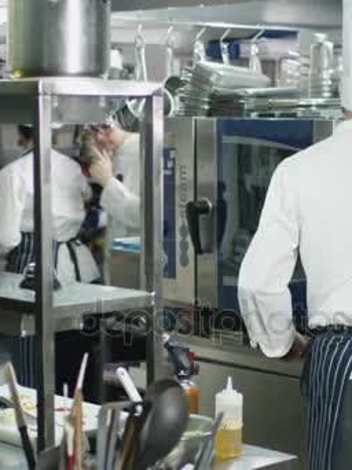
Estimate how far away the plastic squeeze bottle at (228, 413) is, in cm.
204.7
